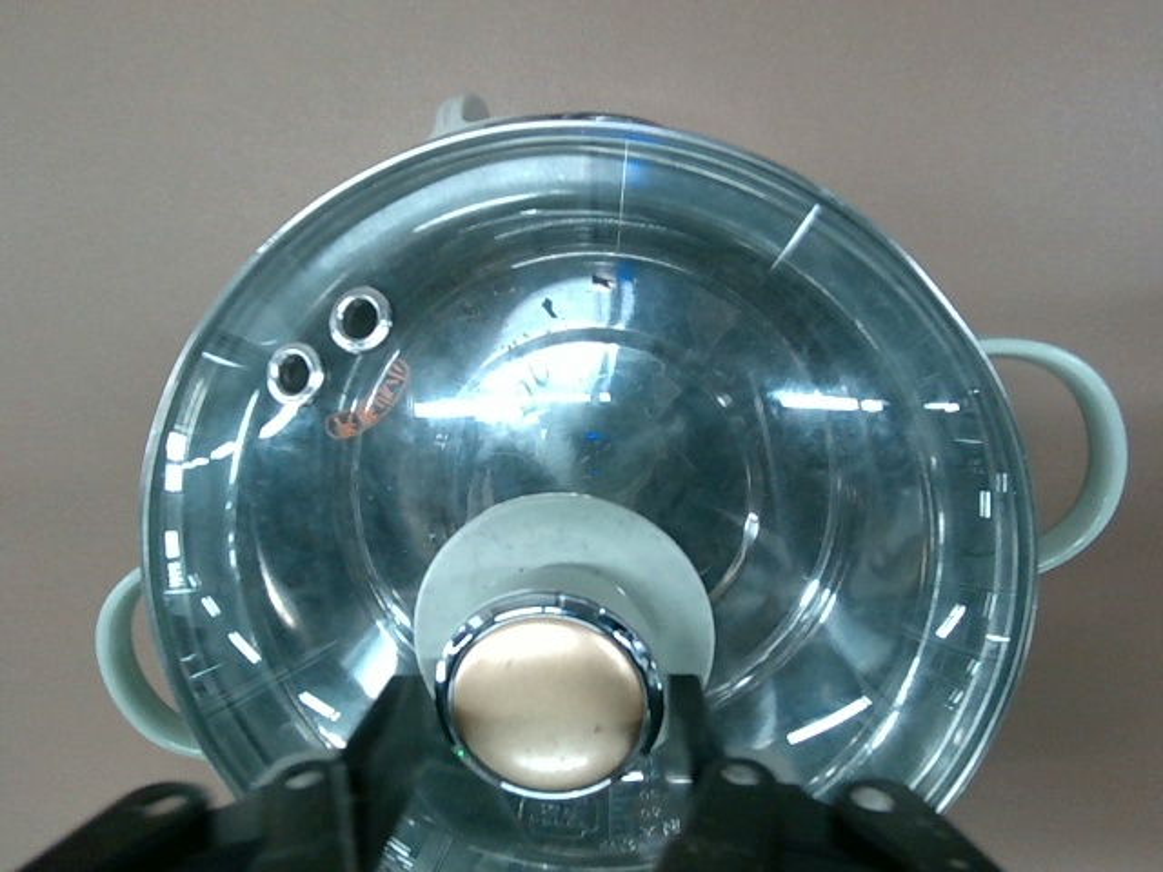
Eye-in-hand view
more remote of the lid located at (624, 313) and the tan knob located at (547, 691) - The lid.
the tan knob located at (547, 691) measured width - 4 cm.
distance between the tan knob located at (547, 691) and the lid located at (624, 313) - 10 cm.
